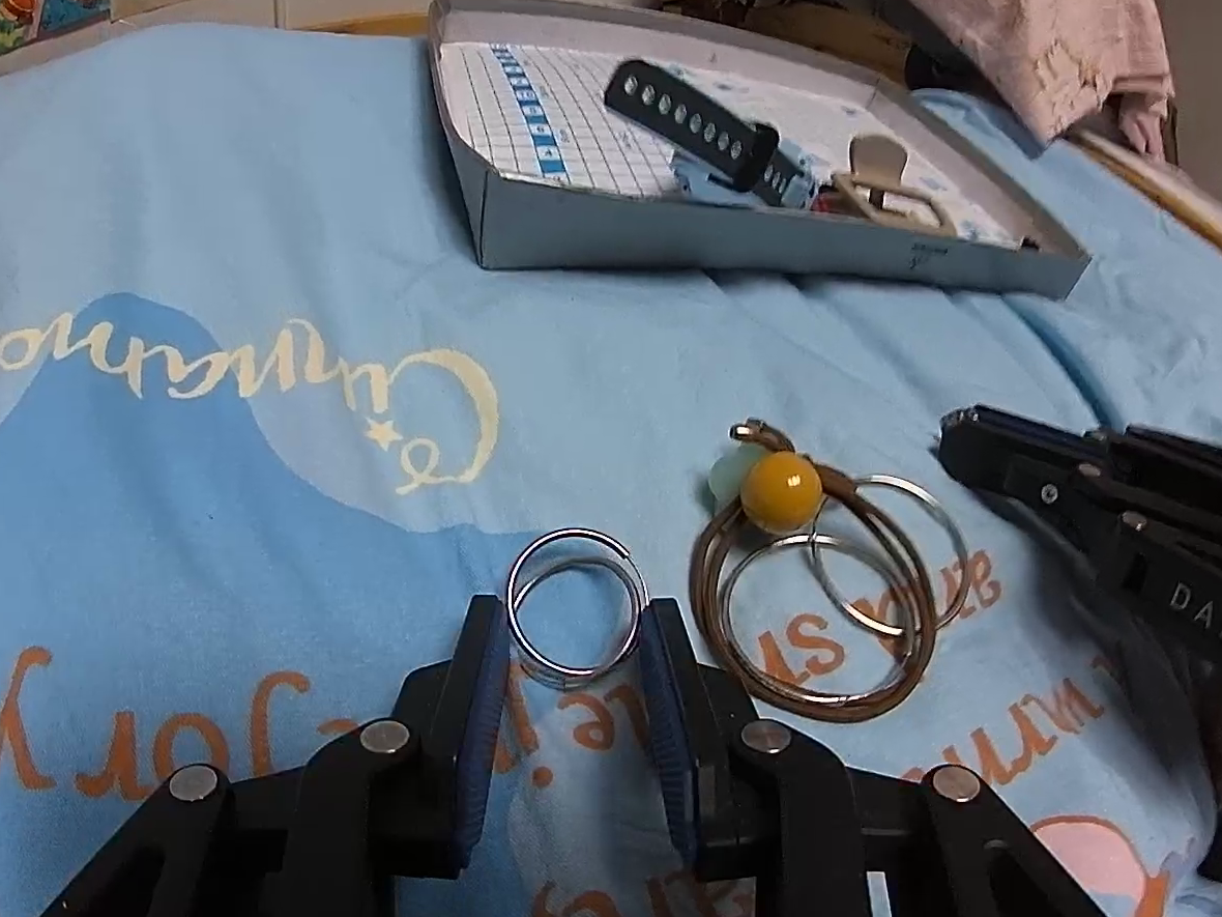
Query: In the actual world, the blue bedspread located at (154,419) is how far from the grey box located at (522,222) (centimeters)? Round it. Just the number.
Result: 12
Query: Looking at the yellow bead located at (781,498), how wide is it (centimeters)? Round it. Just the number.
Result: 2
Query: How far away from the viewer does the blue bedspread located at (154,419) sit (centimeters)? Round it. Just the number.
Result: 11
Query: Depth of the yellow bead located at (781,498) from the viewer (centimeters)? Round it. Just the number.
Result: 13
